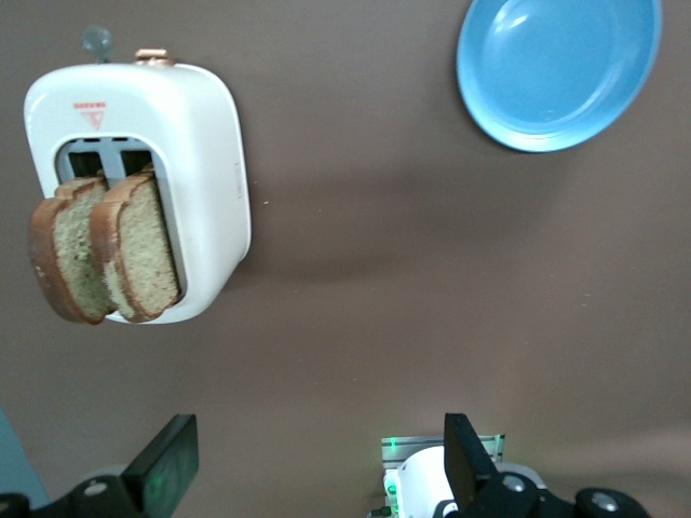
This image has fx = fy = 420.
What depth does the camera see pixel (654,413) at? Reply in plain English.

Looking through the camera, pixel (654,413) is about 643 millimeters away.

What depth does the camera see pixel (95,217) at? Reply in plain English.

Looking through the camera, pixel (95,217) is about 283 millimeters away.

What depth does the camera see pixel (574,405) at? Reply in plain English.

Looking through the camera, pixel (574,405) is about 637 millimeters away.

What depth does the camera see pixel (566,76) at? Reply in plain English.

Looking through the camera, pixel (566,76) is about 446 millimeters away.

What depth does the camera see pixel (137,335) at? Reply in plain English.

Looking through the camera, pixel (137,335) is about 586 millimeters away.

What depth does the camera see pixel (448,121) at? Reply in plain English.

Looking through the camera, pixel (448,121) is about 471 millimeters away.

